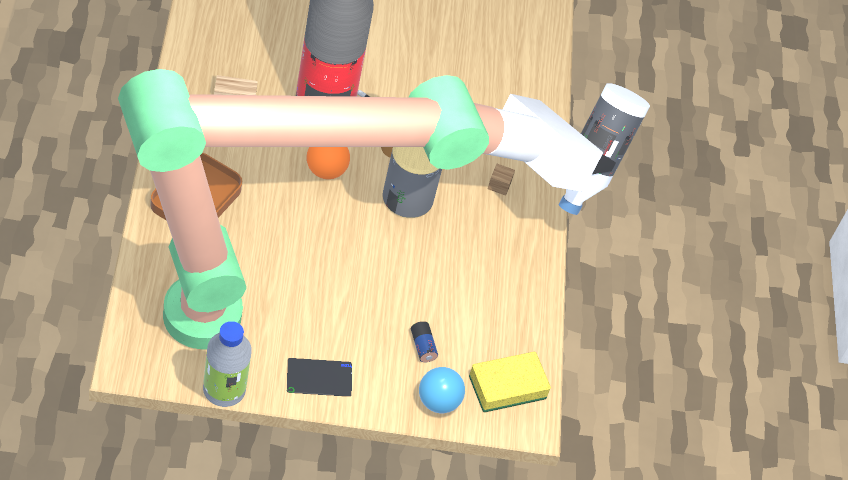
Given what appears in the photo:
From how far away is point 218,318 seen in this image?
7.958 feet

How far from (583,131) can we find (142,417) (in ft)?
3.619

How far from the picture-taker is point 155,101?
2.058 metres

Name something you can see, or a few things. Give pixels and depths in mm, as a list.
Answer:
- sponge [509,381]: 2444 mm
- block [501,179]: 2647 mm

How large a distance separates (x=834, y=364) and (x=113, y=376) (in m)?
1.603

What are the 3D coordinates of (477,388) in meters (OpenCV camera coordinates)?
(0.071, 0.198, 2.448)

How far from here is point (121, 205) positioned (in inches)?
135.28

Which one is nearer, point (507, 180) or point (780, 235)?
point (507, 180)

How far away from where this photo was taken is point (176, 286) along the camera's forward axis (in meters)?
2.445

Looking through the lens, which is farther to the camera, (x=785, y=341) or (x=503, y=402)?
(x=785, y=341)

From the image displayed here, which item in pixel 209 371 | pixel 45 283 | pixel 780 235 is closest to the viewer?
pixel 209 371

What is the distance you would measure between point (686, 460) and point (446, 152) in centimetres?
123.6

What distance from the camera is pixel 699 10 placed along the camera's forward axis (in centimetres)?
397.6

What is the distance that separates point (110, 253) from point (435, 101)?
1.274 meters

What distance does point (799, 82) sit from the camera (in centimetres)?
389.5

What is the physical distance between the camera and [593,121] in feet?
8.006

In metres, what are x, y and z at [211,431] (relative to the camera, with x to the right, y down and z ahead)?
(-0.368, 0.332, 3.184)

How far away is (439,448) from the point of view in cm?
243.0
